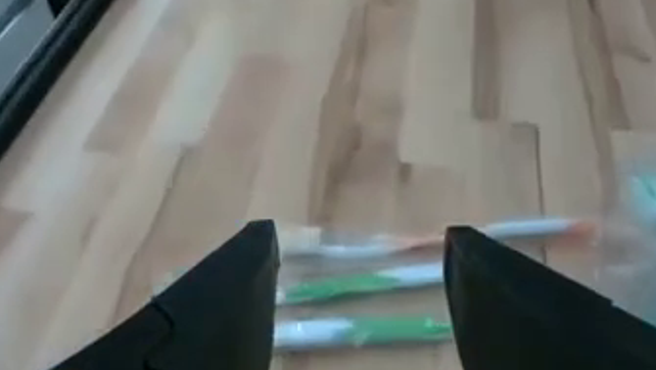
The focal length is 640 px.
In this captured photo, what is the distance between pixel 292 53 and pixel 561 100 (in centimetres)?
20.3

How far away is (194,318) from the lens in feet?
0.24

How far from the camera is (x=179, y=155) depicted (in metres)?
0.44

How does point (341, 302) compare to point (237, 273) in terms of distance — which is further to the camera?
point (341, 302)

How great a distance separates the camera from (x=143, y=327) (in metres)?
0.07

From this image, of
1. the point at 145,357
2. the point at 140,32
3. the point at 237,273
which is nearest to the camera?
the point at 145,357

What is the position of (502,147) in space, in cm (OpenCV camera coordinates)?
(11.2, -2.5, 41.6)

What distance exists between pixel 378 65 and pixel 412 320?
0.21m

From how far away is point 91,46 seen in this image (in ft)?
1.75

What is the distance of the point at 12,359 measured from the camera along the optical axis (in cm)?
34.5

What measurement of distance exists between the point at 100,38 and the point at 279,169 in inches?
9.32

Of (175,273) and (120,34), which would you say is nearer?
(175,273)

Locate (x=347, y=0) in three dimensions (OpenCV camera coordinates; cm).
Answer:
(1.6, -16.1, 54.6)

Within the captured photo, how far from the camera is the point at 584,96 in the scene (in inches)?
17.38

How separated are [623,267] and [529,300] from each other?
0.997 ft

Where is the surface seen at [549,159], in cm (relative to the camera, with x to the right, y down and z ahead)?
(13.9, -1.7, 40.6)

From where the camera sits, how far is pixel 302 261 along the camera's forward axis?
369 millimetres

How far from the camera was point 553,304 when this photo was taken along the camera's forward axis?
77mm

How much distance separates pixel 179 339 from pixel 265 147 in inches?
14.56

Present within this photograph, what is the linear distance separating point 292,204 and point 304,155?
0.140ft

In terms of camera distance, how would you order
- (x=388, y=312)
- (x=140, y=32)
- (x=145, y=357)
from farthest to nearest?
(x=140, y=32) > (x=388, y=312) > (x=145, y=357)

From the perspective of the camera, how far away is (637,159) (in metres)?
0.40

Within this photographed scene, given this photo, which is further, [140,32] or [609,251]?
[140,32]
